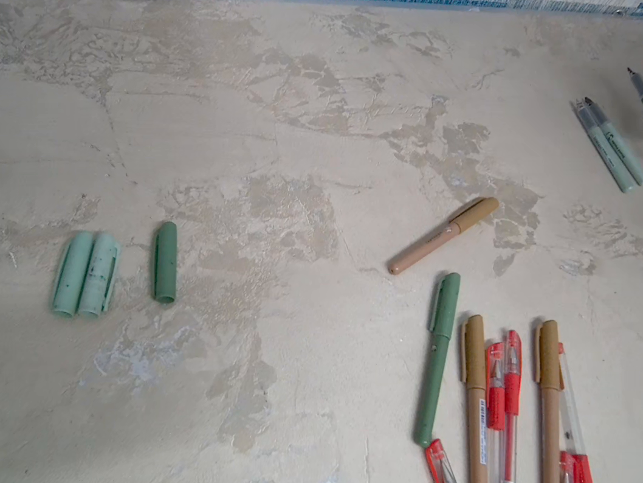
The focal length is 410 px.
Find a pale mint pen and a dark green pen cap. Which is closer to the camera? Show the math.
Pale mint pen: at (628, 184), depth ≈ 45.5 cm
Dark green pen cap: at (166, 238), depth ≈ 30.1 cm
Depths: 30.1 < 45.5
Closer: dark green pen cap
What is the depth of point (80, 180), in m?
0.316
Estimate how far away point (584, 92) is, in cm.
51.9
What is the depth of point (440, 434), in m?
0.300
